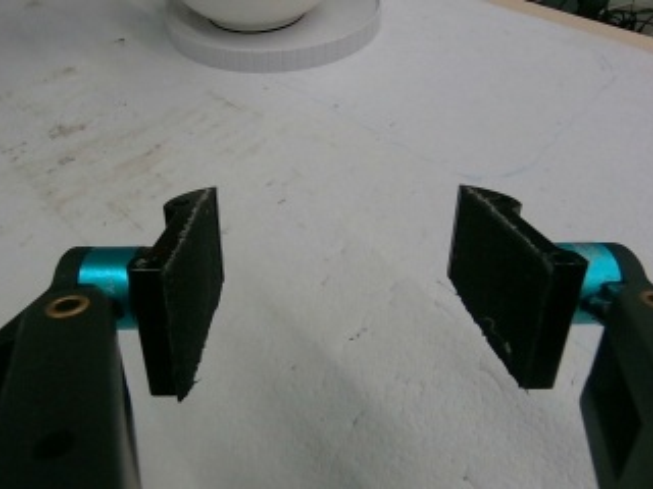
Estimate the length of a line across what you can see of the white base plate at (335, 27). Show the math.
Physical size ≈ 14.7 cm
Edge pixels: (170, 36), (372, 36)
Size in pixels = 372 - 170 = 202 px
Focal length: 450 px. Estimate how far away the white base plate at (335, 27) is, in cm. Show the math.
Depth = focal length × physical size / size in pixels = 450 × 14.7 / 202 = 32.7 cm
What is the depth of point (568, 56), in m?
0.303
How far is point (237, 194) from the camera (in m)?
0.223
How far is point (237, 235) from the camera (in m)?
0.205
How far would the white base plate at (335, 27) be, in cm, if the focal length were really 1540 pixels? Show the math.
Depth = focal length × physical size / size in pixels = 1540 × 14.7 / 202 = 112.1 cm
